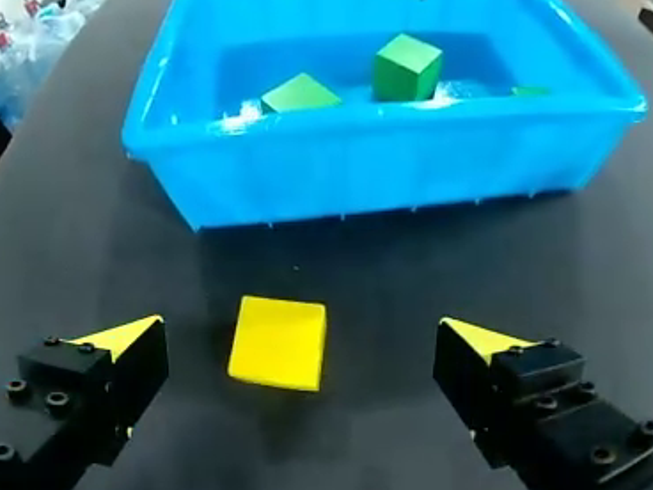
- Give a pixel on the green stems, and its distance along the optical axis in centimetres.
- Not in this picture
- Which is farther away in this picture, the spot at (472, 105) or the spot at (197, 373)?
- The spot at (197, 373)
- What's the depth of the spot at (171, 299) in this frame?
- 16.4 centimetres
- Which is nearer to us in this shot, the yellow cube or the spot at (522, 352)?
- The spot at (522, 352)
